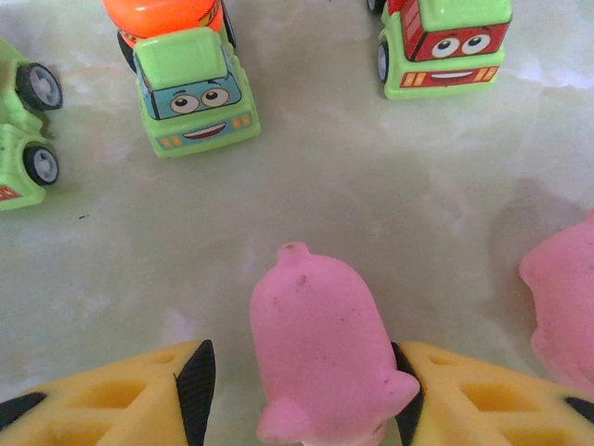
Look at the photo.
The camera sees the desk located at (391, 204) at a depth of 0.102m.
From the viewpoint of this photo, the pink pig located at (320, 354) is 0.074m away.
Looking through the camera, the spot at (50, 23) is about 0.115m away.
The pink pig located at (320, 354) lies at a distance from the desk located at (391, 204) of about 0.048m.
Along the camera's viewing axis, the spot at (253, 255) is 0.102m out.
The range from the camera to the spot at (275, 278) is 0.079m.
